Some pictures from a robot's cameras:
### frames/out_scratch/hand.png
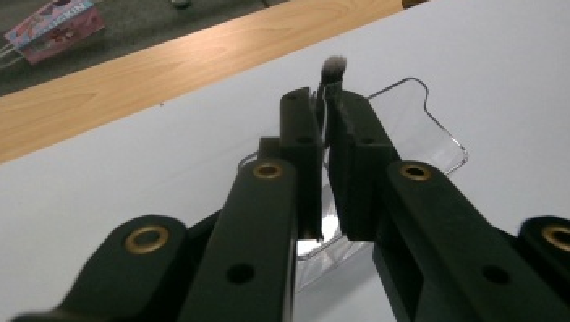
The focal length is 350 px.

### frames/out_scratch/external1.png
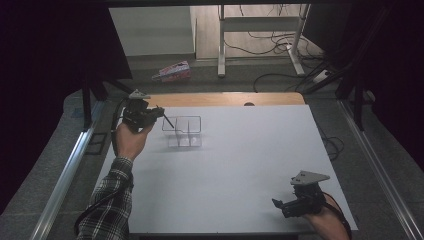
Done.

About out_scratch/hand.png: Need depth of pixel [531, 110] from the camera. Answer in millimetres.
338 millimetres
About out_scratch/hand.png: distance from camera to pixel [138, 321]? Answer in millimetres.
50 millimetres
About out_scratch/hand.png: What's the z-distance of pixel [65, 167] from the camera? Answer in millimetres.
295 millimetres
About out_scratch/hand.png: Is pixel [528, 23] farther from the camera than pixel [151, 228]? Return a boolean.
True
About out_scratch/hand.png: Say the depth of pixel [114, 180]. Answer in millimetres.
290 millimetres
